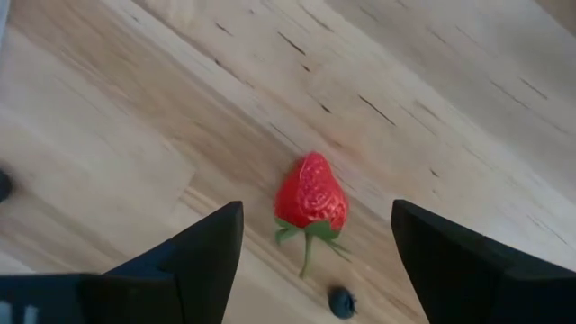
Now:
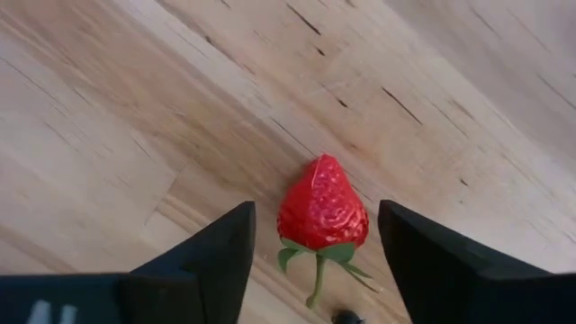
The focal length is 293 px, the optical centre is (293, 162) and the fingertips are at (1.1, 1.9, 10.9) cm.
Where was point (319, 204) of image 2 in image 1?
[305, 191]
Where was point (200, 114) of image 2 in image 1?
[213, 122]
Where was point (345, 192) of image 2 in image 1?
[327, 181]
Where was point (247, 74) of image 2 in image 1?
[248, 88]
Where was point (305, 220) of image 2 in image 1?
[294, 204]
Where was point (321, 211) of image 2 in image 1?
[305, 197]
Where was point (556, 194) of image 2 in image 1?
[517, 182]
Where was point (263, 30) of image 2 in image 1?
[259, 52]
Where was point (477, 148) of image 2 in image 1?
[445, 144]
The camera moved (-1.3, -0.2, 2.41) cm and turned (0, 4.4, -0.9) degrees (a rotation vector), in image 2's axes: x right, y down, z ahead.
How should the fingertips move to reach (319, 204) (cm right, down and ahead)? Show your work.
Match in image 1: (305, 191)
Lens distortion: small
Corrected for the turn = (305, 191) rotated by (0, -4.4, 0.9) degrees = (282, 191)
Parallax in x = 282 - 319 = -37 px
Pixels from centre = 282 - 293 = -11 px
Depth = (focal length · move right - pixels from centre · move ahead) / parallax = (293 · (-1.3) - (-11) · 2.41) / (-37) = (-380.9 - (-26.51)) / (-37) = -354.39 / (-37) = 9.6 cm
Right of the camera = (x - centre x) · depth / focal length = (319 - 293) · 9.6 / 293 = 0.9 cm
Down from the camera = (y - centre y) · depth / focal length = (204 - 162) · 9.6 / 293 = 1.4 cm
From the fingertips = (right, down, depth) - fingertips = (0.9, 1.4, 9.6) - (1.1, 1.9, 10.9) = (-0.2, -0.5, -1.3) cm
Would closing now pinch that exact spot? yes
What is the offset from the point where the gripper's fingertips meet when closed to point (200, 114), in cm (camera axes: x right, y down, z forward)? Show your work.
Match in image 1: (213, 122)
Lens distortion: small
Corrected for the turn = (213, 122) rotated by (0, -4.4, 0.9) degrees = (189, 120)
Parallax in x = 189 - 200 = -11 px
Pixels from centre = 189 - 293 = -104 px
Depth = (focal length · move right - pixels from centre · move ahead) / parallax = (293 · (-1.3) - (-104) · 2.41) / (-11) = (-380.9 - (-250.64)) / (-11) = -130.26 / (-11) = 11.8 cm
Right of the camera = (x - centre x) · depth / focal length = (200 - 293) · 11.8 / 293 = -3.7 cm
Down from the camera = (y - centre y) · depth / focal length = (114 - 162) · 11.8 / 293 = -1.9 cm
From the fingertips = (right, down, depth) - fingertips = (-3.7, -1.9, 11.8) - (1.1, 1.9, 10.9) = (-4.8, -3.8, 0.9) cm
Would closing now pinch that exact spot? no
